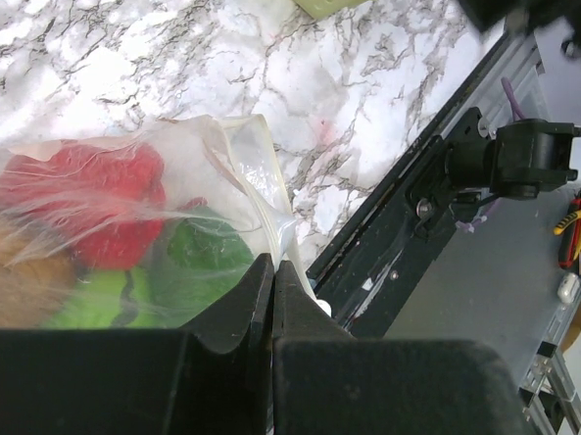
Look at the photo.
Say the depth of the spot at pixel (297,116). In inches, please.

15.5 inches.

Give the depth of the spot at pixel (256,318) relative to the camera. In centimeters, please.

It's roughly 8.6 centimeters from the lens.

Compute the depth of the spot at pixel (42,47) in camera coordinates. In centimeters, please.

I'd estimate 26.8 centimeters.

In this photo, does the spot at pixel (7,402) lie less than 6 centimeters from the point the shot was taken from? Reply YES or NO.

YES

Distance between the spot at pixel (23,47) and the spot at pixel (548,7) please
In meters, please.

I get 0.320 meters.

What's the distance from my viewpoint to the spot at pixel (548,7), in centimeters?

Depth: 18.9 centimeters.

